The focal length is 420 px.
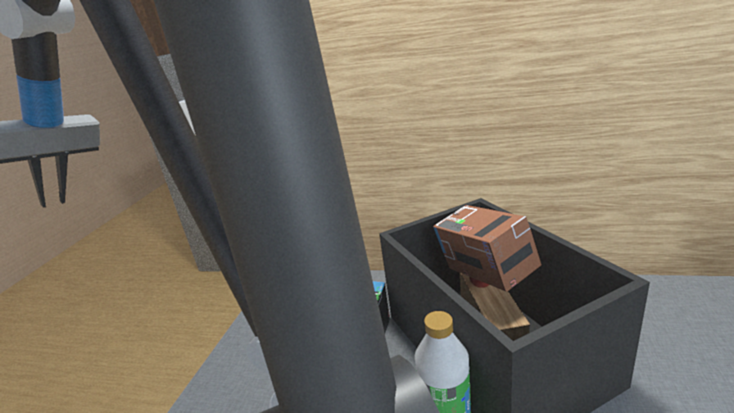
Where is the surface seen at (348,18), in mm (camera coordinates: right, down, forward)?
(-39, -402, 895)

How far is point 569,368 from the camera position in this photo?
18.44 inches

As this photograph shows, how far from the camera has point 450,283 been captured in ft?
2.48

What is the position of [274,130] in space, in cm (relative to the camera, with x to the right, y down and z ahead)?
(-4.8, -3.9, 21.7)

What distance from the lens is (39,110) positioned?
0.48 m

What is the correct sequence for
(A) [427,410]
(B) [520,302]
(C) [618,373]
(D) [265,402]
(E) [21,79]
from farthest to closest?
1. (B) [520,302]
2. (D) [265,402]
3. (C) [618,373]
4. (E) [21,79]
5. (A) [427,410]

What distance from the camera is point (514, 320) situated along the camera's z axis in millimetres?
572

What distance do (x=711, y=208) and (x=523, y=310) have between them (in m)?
0.55

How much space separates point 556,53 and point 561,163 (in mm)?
236

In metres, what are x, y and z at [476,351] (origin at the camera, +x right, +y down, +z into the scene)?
(0.126, 0.166, 0.481)

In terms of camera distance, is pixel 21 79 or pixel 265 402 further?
pixel 265 402

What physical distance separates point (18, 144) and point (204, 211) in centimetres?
24.8

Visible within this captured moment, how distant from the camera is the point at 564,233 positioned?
3.294ft

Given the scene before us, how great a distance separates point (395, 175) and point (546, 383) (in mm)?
648

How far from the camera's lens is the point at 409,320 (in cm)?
65.7

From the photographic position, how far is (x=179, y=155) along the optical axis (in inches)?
16.49

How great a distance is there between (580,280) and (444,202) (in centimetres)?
49.8

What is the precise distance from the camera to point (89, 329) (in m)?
2.09

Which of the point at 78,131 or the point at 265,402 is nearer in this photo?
the point at 78,131

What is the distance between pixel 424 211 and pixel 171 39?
882 millimetres

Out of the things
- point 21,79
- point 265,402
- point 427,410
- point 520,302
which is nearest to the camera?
point 427,410

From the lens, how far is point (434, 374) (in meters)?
0.46
